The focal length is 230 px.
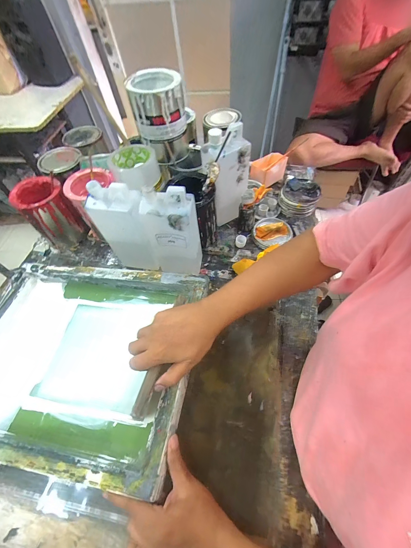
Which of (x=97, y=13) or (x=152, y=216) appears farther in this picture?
(x=97, y=13)

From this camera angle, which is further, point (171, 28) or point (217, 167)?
point (171, 28)

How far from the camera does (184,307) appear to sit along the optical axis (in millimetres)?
360

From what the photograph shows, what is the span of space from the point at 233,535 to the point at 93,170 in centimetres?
69.8

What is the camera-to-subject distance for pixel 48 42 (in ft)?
4.56

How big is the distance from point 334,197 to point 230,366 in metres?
1.69

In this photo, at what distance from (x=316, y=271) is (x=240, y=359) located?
0.30m

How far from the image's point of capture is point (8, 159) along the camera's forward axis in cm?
140.2

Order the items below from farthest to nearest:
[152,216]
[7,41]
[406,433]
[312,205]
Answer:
[7,41], [312,205], [152,216], [406,433]

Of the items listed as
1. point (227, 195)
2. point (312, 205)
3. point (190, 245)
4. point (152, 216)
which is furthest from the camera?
point (312, 205)

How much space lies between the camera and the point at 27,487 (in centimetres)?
36.9

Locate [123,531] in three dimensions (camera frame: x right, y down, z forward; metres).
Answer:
(-0.119, 0.375, 0.326)

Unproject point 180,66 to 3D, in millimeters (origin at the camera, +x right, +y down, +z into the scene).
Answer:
(-179, -1531, 1826)

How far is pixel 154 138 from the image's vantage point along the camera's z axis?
50.9cm

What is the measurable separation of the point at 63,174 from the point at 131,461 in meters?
0.63

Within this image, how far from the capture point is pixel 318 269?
0.36 meters

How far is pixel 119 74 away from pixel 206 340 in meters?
2.07

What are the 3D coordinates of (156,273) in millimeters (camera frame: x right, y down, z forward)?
(-103, 0, 500)

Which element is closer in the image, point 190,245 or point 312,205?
point 190,245

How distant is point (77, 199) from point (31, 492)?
52.7cm

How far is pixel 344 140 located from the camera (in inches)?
56.31

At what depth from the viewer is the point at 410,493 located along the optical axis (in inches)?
6.45

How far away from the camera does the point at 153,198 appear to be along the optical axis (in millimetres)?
419
